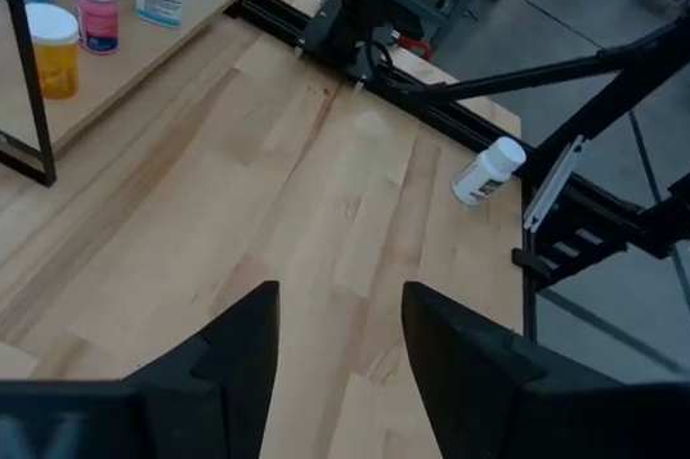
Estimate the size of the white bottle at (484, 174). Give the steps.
Physical span: about 10.2 cm
Edge pixels: (460, 199), (516, 143)
Apparent span = sqrt((516 - 460)^2 + (199 - 143)^2) = 79 px
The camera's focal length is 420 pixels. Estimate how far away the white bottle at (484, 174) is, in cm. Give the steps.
Distance from the camera = focal length * physical span / apparent span = 420 * 10.2 / 79 = 54.2 cm
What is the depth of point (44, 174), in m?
0.37
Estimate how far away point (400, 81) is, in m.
0.68
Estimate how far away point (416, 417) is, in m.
0.39
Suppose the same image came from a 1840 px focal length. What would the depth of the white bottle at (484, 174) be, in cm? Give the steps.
Distance from the camera = focal length * physical span / apparent span = 1840 * 10.2 / 79 = 237.6 cm
